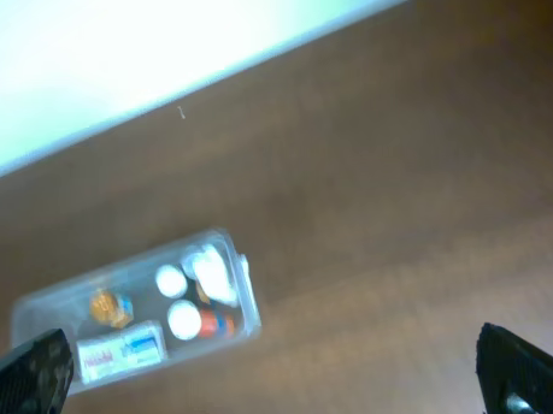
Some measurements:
estimated depth of the spot at pixel (242,76): 68.1 cm
estimated depth of the spot at pixel (119,84): 65.4 cm
estimated depth of the spot at pixel (298,311): 52.8 cm
estimated depth of the spot at pixel (219,152): 63.7 cm
estimated depth of the spot at pixel (404,58): 62.4 cm
estimated depth of the spot at pixel (41,324): 54.7 cm
direct distance the spot at pixel (119,84)–the spot at pixel (219,152): 21.2 cm
viewer distance to the spot at pixel (310,223): 56.5 cm
